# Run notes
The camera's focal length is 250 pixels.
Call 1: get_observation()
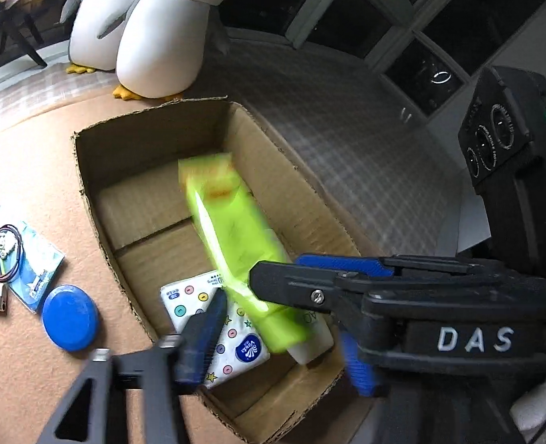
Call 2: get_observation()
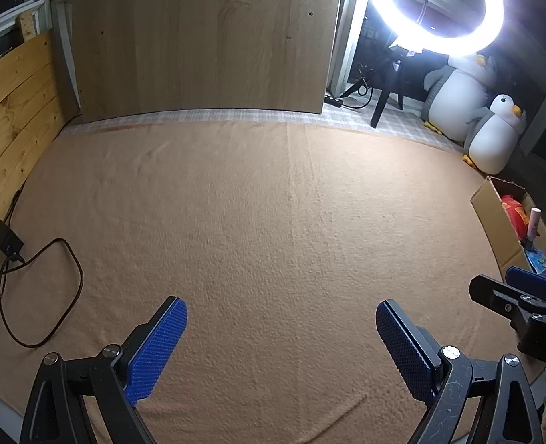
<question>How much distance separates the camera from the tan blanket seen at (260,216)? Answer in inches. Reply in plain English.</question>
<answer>12.0in.</answer>
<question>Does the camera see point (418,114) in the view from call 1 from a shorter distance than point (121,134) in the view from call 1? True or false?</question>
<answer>False</answer>
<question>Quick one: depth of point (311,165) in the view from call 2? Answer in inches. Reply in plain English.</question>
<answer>14.5in, roughly.</answer>
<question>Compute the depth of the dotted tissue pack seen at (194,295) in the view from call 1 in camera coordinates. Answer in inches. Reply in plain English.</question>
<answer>Maybe 6.0in.</answer>
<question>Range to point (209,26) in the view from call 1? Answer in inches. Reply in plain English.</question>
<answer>It's roughly 8.9in from the lens.</answer>
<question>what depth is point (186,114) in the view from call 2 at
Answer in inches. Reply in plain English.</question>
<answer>17.4in from the camera.</answer>
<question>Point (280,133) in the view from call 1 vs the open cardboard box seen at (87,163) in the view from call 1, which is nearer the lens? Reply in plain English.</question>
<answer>The open cardboard box seen at (87,163) in the view from call 1 is in front.</answer>
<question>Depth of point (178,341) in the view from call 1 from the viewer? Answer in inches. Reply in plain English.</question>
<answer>3.0in from the camera.</answer>
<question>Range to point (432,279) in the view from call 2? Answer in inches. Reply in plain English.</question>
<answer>Roughly 10.4in from the viewpoint.</answer>
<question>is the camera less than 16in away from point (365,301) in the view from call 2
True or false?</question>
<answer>True</answer>
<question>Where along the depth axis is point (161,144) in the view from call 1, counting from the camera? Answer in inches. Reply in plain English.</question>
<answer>It's about 8.9in away.</answer>
